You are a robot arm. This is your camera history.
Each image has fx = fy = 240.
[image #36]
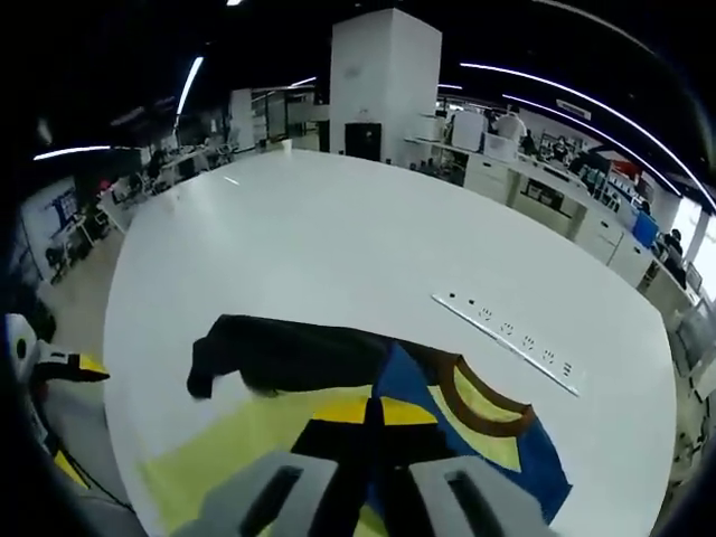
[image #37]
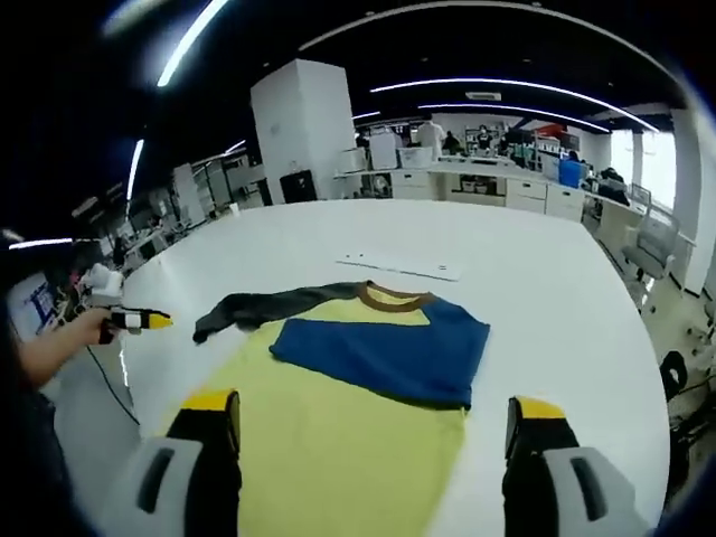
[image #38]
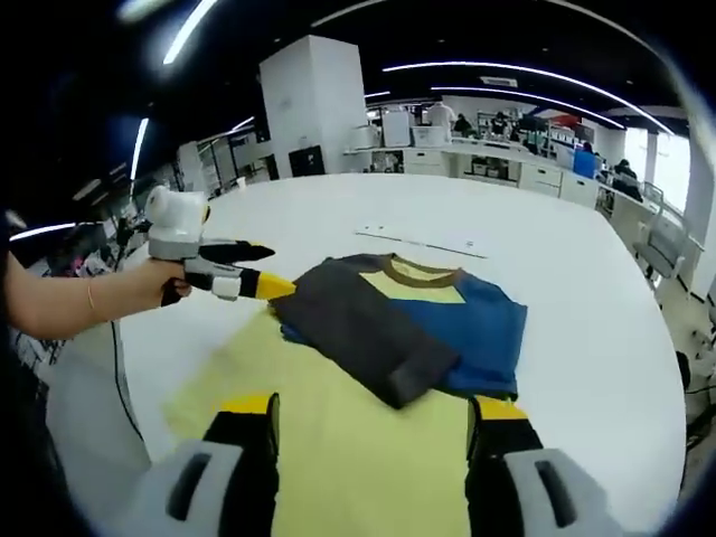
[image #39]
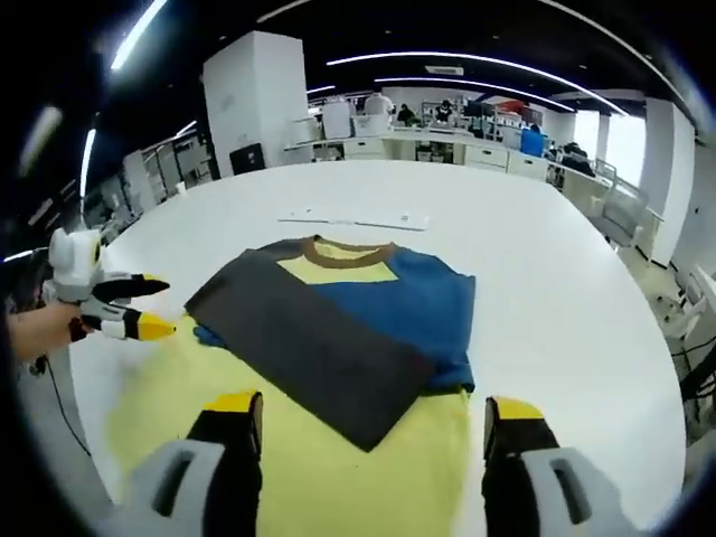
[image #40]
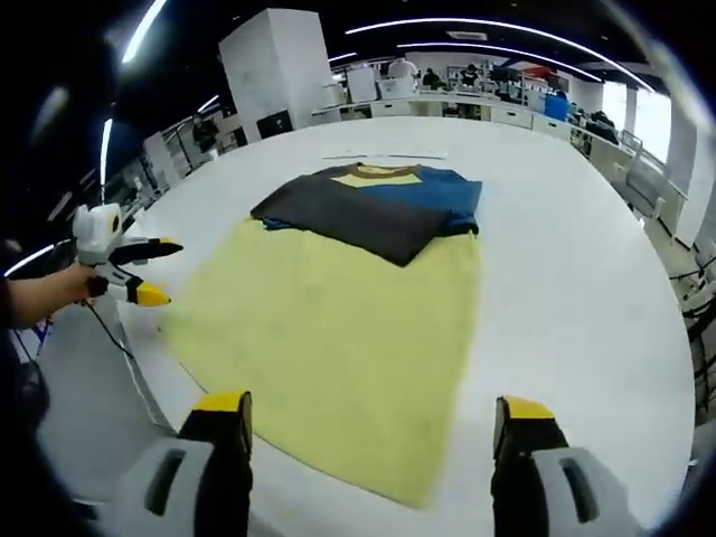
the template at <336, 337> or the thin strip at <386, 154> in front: The template.
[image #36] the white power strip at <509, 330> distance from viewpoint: 31 cm.
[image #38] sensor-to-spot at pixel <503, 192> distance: 66 cm.
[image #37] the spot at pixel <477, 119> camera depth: 418 cm.
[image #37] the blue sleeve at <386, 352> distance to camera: 30 cm.
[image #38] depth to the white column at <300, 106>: 215 cm.
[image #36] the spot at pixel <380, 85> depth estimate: 178 cm.
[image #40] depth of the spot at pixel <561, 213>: 24 cm.
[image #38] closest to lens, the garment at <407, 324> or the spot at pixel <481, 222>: The garment at <407, 324>.
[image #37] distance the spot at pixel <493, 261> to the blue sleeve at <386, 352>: 34 cm.
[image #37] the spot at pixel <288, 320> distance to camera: 37 cm.
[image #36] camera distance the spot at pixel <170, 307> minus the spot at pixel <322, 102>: -212 cm.
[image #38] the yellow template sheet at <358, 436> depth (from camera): 18 cm.
